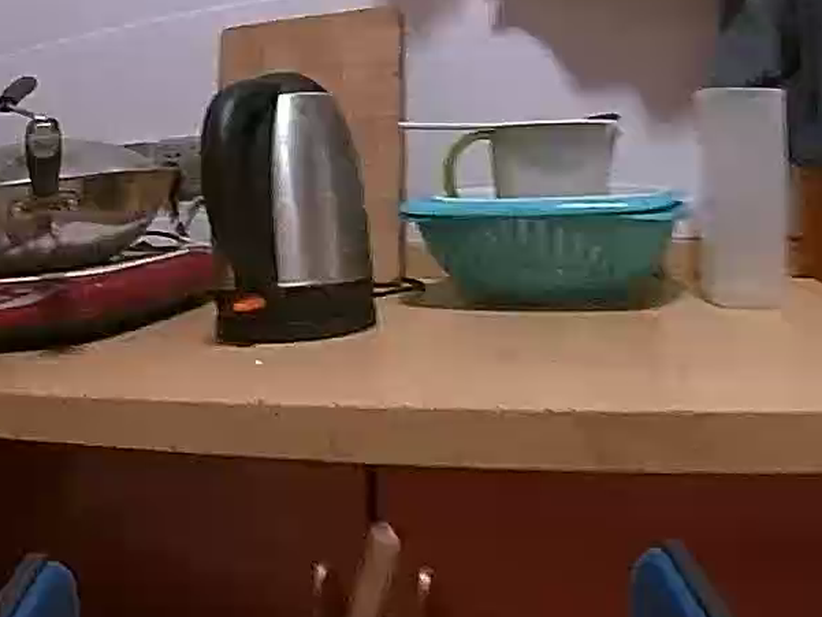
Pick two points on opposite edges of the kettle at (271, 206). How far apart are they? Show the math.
True size ≈ 13.6 cm
Edge pixels: (208, 214), (362, 197)
Size in pixels = √((362 - 208)² + (214 - 197)²) = 155 px
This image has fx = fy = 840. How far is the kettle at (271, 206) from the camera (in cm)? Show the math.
Depth = focal length × true size / size in pixels = 840 × 13.6 / 155 = 73.7 cm
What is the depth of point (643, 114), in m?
0.958
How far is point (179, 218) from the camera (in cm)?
112.9
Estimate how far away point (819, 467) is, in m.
0.433
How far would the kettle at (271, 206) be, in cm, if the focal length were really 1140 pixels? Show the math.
Depth = focal length × true size / size in pixels = 1140 × 13.6 / 155 = 100.0 cm
